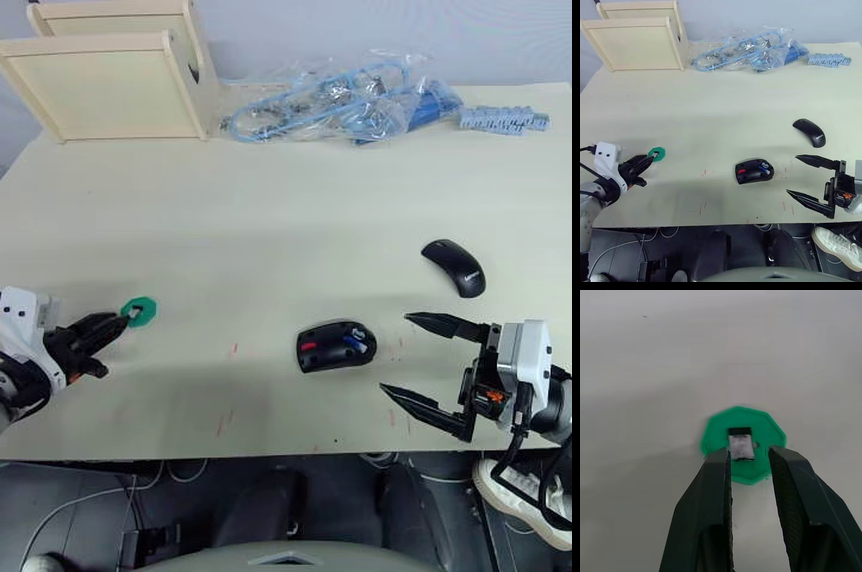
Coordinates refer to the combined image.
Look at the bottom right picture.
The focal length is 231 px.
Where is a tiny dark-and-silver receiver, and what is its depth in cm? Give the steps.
Location: (741, 445)
Edge pixels: (729, 445), (752, 443)
Size in pixels = sqrt((752 - 729)^2 + (445 - 443)^2) = 23 px
Real size: about 1.3 cm
Distance from the camera = focal length * real size / size in pixels = 231 * 1.3 / 23 = 13.1 cm
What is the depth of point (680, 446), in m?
0.137
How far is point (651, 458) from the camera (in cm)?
13.2
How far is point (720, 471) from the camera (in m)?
0.074
